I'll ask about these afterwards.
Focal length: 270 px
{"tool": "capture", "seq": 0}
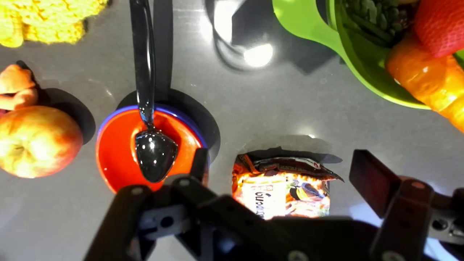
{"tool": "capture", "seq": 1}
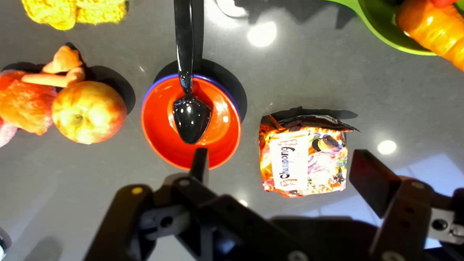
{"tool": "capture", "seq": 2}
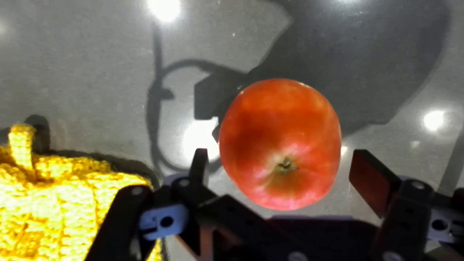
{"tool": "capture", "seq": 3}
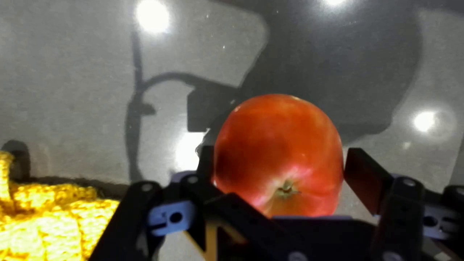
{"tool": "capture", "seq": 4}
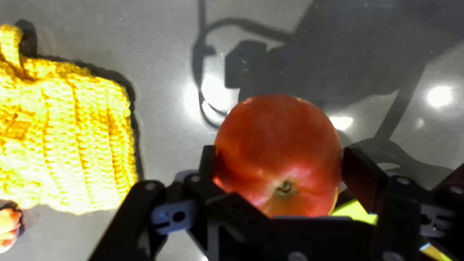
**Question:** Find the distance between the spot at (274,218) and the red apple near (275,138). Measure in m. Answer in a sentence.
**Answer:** Measured in 3D, the distance from the spot at (274,218) to the red apple near (275,138) is 0.05 m.

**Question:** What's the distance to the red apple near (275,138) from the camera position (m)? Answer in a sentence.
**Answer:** Relative to the camera, the red apple near (275,138) sits at a depth of 0.14 m.

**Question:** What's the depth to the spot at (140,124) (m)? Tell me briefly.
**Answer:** The spot at (140,124) sits 0.28 m from the camera.

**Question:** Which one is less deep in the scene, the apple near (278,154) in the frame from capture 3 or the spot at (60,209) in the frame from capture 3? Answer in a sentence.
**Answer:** Of the apple near (278,154) in the frame from capture 3 and the spot at (60,209) in the frame from capture 3, the lower depth value goes to the apple near (278,154) in the frame from capture 3.

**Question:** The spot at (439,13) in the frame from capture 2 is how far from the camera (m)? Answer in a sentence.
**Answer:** In camera coordinates, the spot at (439,13) in the frame from capture 2 has a depth of 0.21 m.

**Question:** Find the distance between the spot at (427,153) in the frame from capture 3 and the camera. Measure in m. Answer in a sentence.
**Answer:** The camera sees the spot at (427,153) in the frame from capture 3 at a depth of 0.22 m.

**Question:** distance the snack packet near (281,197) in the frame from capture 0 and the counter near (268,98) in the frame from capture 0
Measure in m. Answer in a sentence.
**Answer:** In the real scene, the snack packet near (281,197) in the frame from capture 0 and the counter near (268,98) in the frame from capture 0 are separated by 0.13 m, point to point.

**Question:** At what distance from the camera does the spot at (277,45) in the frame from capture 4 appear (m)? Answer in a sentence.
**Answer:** From where the picture was taken, the spot at (277,45) in the frame from capture 4 is about 0.24 m away.

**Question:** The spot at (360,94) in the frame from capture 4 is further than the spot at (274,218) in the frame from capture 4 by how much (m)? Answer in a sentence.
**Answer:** Behind the spot at (274,218) in the frame from capture 4, at a greater camera distance, sits the spot at (360,94) in the frame from capture 4, by 0.16 m.

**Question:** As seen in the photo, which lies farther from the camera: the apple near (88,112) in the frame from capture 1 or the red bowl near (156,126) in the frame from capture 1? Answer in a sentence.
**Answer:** Between the apple near (88,112) in the frame from capture 1 and the red bowl near (156,126) in the frame from capture 1, the one lying at greater depth is the red bowl.

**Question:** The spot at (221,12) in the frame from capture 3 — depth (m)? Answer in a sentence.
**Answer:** Looking through the camera, the spot at (221,12) in the frame from capture 3 is about 0.20 m away.

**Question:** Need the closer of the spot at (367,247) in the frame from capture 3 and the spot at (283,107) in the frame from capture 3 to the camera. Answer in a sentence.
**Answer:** For the spot at (367,247) in the frame from capture 3 versus the spot at (283,107) in the frame from capture 3, closer to the camera is the spot at (367,247) in the frame from capture 3.

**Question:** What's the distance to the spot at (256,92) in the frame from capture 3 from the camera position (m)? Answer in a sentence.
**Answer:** Looking through the camera, the spot at (256,92) in the frame from capture 3 is about 0.21 m away.

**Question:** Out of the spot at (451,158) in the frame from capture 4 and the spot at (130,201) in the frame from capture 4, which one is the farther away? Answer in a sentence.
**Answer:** Depth comparison of the spot at (451,158) in the frame from capture 4 and the spot at (130,201) in the frame from capture 4: the farther is the spot at (451,158) in the frame from capture 4.

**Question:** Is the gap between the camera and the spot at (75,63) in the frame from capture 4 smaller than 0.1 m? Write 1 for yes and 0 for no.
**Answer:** 0

